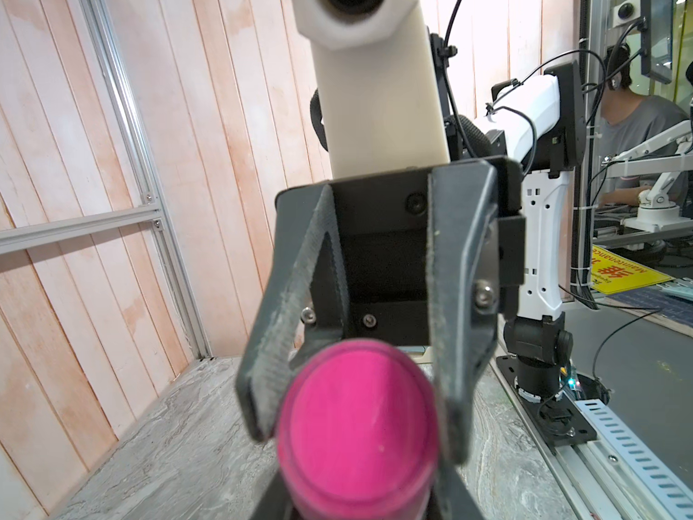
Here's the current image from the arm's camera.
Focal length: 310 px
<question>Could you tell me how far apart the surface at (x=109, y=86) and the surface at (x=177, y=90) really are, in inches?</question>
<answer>5.1 inches.</answer>
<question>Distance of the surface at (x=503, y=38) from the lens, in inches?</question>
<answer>24.1 inches.</answer>
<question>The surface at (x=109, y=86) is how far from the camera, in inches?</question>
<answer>27.0 inches.</answer>
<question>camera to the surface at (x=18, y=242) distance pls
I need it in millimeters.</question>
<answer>485 millimeters.</answer>
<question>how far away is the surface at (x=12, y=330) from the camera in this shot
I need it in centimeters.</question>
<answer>48.3 centimeters.</answer>
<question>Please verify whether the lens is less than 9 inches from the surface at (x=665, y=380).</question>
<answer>No.</answer>
